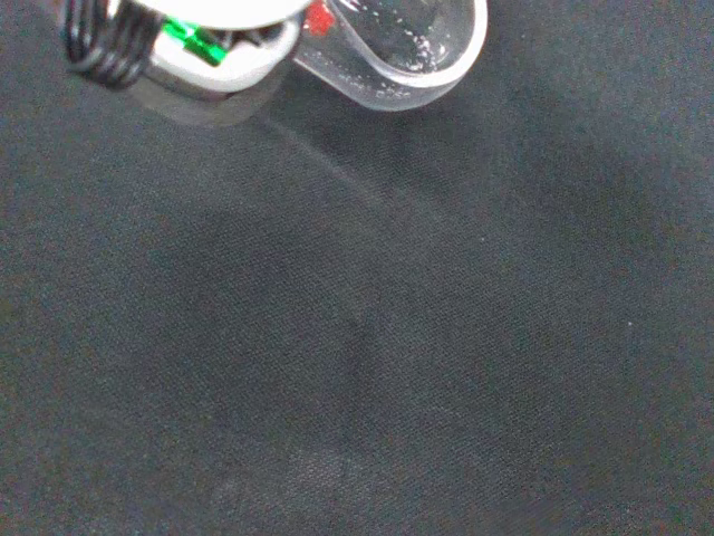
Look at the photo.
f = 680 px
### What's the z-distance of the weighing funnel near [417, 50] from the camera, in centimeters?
About 17.2 cm

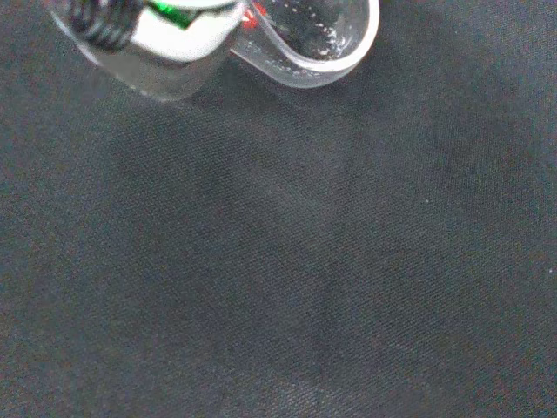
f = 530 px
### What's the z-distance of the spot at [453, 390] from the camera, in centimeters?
About 14.3 cm

